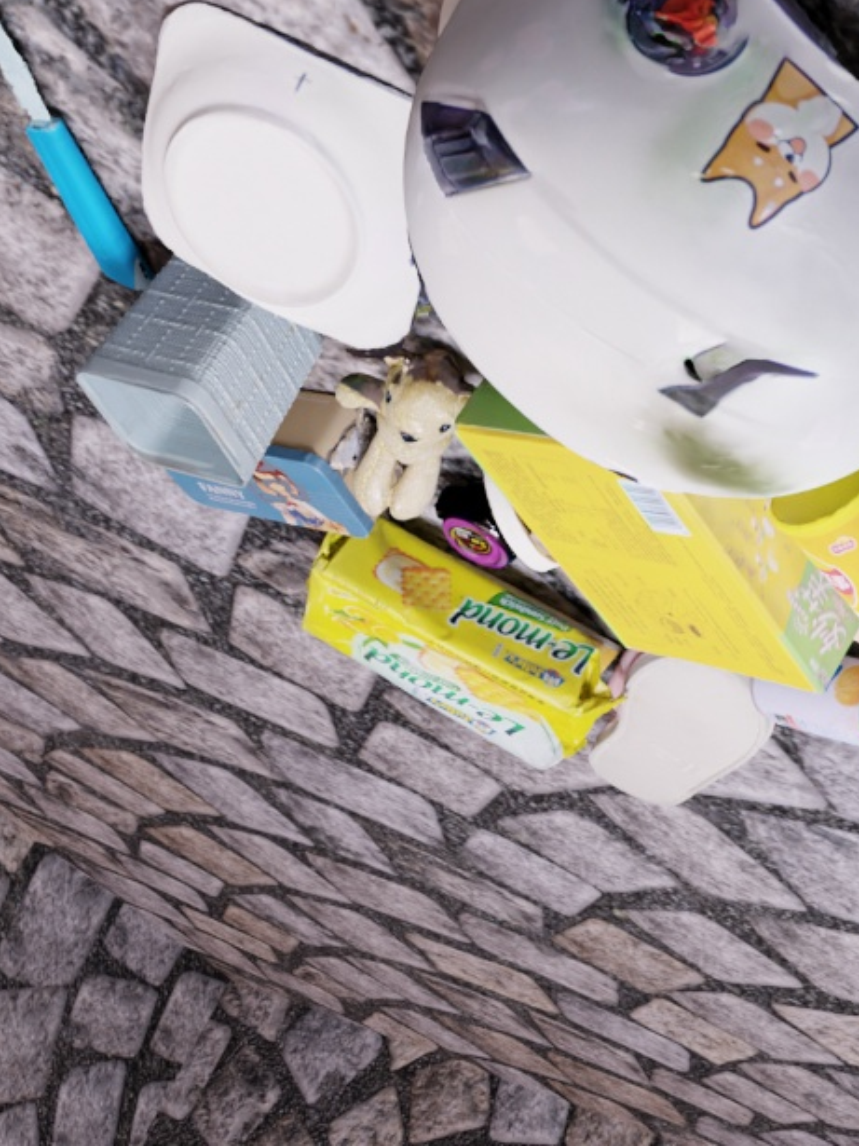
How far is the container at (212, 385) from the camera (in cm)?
101.3
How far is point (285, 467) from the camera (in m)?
1.125
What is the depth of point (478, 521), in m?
1.101
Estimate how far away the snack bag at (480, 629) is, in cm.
122.5
